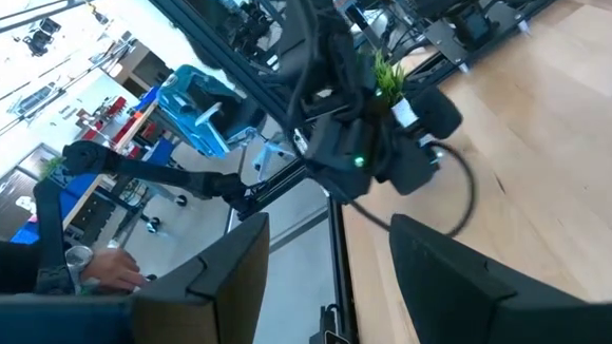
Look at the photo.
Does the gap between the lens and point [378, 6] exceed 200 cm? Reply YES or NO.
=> YES
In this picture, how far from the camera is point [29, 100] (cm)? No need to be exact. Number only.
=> 421
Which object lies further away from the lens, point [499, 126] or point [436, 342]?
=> point [499, 126]
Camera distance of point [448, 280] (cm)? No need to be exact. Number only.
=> 7
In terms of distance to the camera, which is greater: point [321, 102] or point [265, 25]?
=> point [265, 25]
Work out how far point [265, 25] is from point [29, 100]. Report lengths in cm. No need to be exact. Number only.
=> 388
